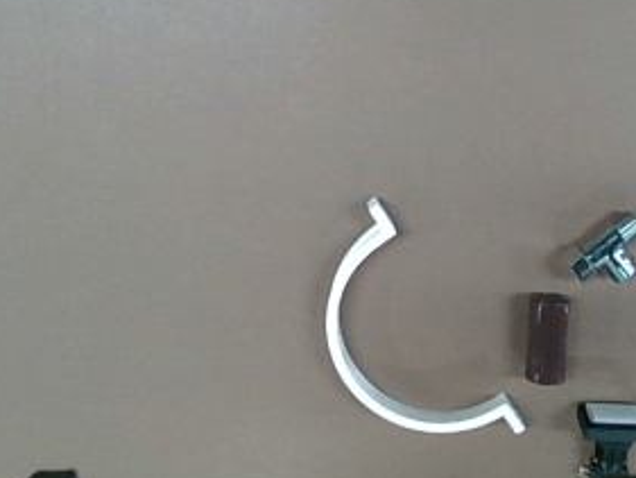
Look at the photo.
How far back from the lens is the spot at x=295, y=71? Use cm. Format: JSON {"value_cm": 61.9}
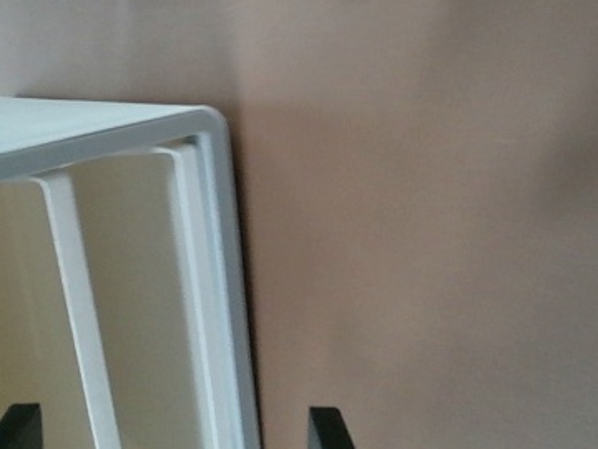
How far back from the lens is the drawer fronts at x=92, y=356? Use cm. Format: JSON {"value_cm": 29.9}
